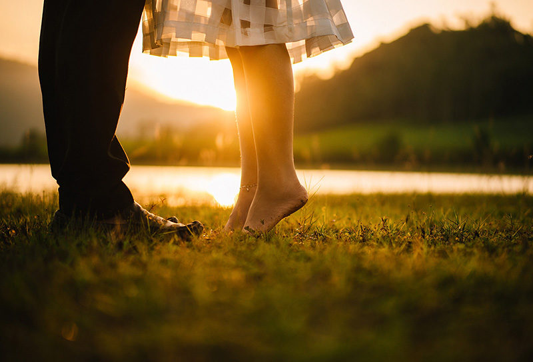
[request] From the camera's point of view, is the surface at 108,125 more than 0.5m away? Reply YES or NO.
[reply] YES
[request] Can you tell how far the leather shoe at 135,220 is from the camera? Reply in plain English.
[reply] The image puts the leather shoe at 135,220 at a depth of 0.871m.
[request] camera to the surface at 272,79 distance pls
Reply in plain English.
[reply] From where the picture was taken, the surface at 272,79 is about 0.880m away.
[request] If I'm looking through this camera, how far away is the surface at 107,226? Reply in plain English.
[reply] The estimated depth of the surface at 107,226 from the camera is 0.844m.
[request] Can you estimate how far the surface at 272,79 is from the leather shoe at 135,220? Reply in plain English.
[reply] The surface at 272,79 lies at a distance from the leather shoe at 135,220 of about 0.382m.
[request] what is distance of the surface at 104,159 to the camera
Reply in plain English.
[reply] Relative to the camera, the surface at 104,159 sits at a depth of 0.835m.
